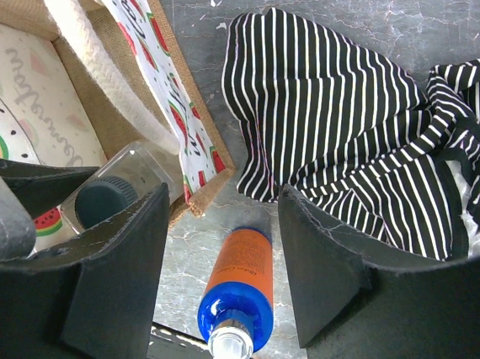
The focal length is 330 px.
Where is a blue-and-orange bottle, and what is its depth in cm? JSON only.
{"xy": [237, 304], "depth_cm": 23.3}
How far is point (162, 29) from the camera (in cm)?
33.7
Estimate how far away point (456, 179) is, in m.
0.259
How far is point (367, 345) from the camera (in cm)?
6.6
